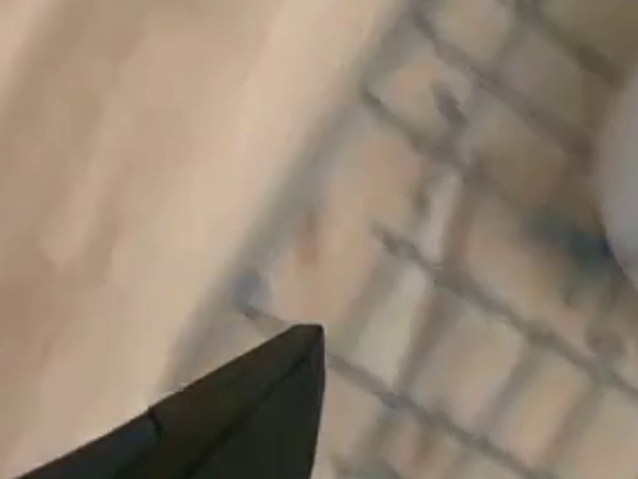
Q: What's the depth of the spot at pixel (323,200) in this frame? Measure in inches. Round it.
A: 11 in
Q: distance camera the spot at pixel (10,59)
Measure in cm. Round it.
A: 27 cm
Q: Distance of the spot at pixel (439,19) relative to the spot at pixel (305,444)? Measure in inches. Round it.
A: 9 in
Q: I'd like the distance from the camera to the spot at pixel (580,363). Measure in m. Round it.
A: 0.28 m
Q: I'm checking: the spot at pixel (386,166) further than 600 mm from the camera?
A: no
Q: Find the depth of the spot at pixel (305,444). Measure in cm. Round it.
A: 9 cm
